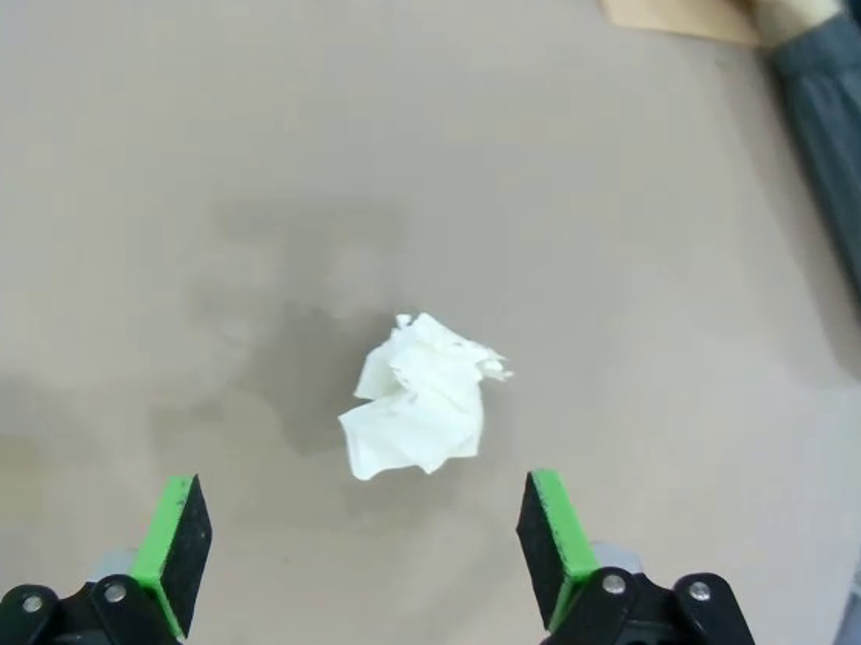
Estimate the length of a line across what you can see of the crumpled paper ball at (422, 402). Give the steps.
Actual size: about 5.7 cm
Endpoints: (393, 469), (454, 333)
Size in pixels = sqrt((454 - 393)^2 + (469 - 333)^2) = 149 px
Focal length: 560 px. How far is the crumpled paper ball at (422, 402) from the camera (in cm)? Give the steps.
Distance from the camera = focal length * actual size / size in pixels = 560 * 5.7 / 149 = 21.4 cm
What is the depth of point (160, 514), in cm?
11.2
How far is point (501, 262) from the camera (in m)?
0.243
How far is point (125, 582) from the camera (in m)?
0.088
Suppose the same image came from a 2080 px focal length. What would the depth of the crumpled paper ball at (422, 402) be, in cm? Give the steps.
Distance from the camera = focal length * actual size / size in pixels = 2080 * 5.7 / 149 = 79.6 cm
